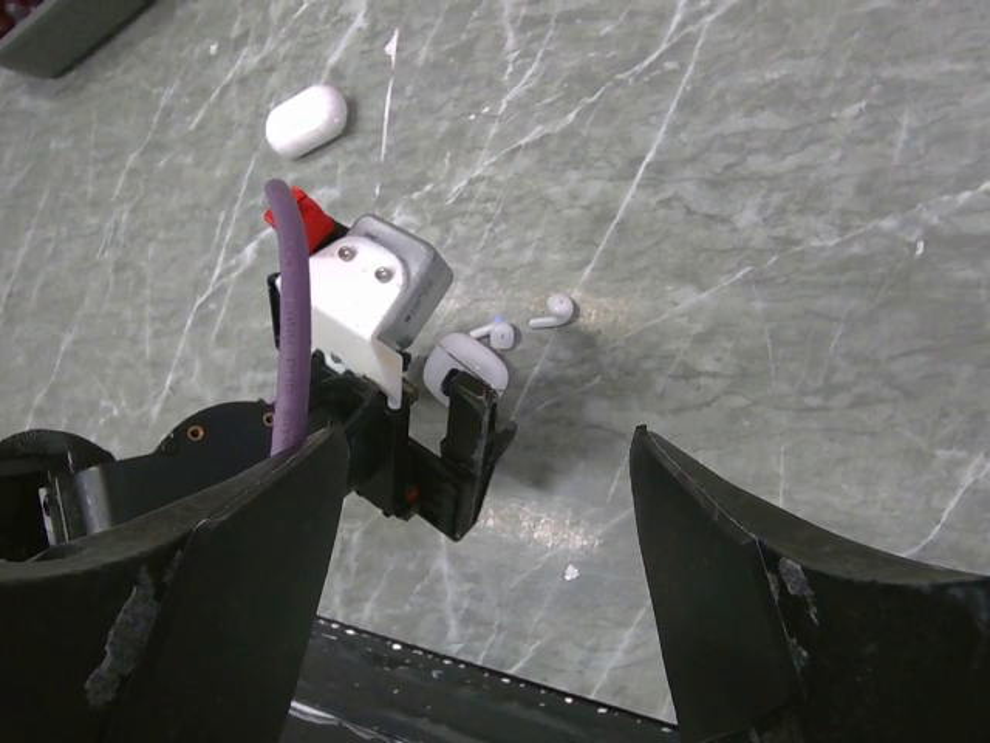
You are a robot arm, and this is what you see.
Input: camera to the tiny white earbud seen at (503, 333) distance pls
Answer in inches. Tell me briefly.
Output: 15.2 inches or so.
